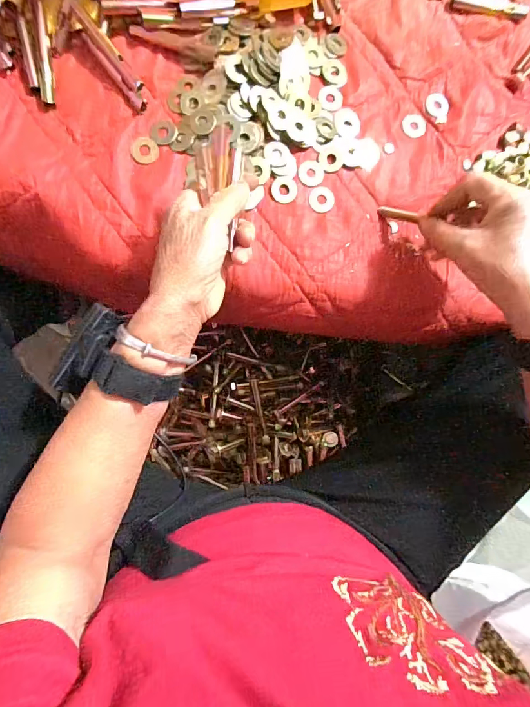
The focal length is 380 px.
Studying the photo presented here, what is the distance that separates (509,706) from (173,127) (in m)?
0.470

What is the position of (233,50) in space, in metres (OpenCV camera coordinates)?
(-0.029, -0.285, 0.361)

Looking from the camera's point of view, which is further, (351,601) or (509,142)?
(509,142)

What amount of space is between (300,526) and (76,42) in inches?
18.98

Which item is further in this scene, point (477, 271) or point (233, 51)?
point (233, 51)

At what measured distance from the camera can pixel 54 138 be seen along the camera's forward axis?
343 mm

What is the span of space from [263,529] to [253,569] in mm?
55

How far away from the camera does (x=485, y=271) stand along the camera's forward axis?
0.294 m

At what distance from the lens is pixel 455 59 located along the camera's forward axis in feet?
1.332

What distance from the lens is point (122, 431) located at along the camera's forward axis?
0.879ft

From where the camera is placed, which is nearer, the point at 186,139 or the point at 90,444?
the point at 90,444

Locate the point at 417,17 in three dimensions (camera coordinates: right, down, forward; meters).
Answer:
(0.162, -0.356, 0.407)

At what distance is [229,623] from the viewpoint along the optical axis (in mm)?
228

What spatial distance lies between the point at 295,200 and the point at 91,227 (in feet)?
0.623

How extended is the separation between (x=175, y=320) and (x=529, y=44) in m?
0.501

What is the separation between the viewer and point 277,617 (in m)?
0.237

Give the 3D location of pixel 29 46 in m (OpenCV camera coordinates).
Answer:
(-0.208, -0.271, 0.339)

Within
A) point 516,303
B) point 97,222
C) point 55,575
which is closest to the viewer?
point 55,575

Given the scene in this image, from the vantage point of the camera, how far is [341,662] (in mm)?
212

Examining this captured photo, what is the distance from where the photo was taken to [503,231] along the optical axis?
286 mm

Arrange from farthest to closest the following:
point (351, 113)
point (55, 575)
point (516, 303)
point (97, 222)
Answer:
point (351, 113), point (97, 222), point (516, 303), point (55, 575)

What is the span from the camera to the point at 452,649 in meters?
0.229

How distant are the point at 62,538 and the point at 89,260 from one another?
228 millimetres
